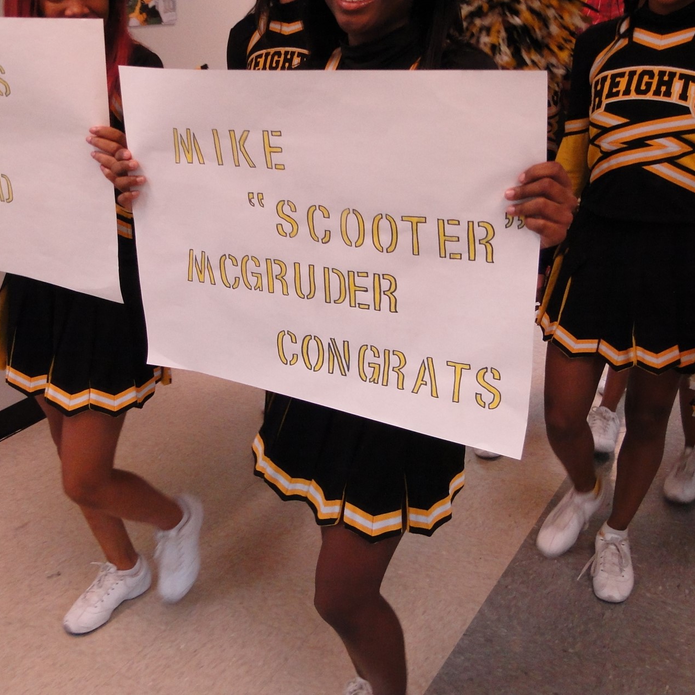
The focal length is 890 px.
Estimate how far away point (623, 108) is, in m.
1.72
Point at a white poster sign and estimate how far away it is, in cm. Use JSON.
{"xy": [343, 236], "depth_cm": 127.3}
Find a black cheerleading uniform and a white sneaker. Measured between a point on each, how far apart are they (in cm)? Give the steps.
Black cheerleading uniform: pixel (362, 445), depth: about 138.9 cm
White sneaker: pixel (180, 551), depth: about 200.2 cm
Gap across the image: about 49.5 cm
Depth gap = 200.2 - 138.9 = 61.3 cm
Straight-line distance = sqrt(gap across the image^2 + depth gap^2) = sqrt(49.5^2 + 61.3^2) = 78.8 cm
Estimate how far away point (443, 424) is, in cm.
126.2
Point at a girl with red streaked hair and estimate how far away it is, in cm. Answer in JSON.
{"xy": [72, 323], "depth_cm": 168.3}
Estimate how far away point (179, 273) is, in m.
1.42
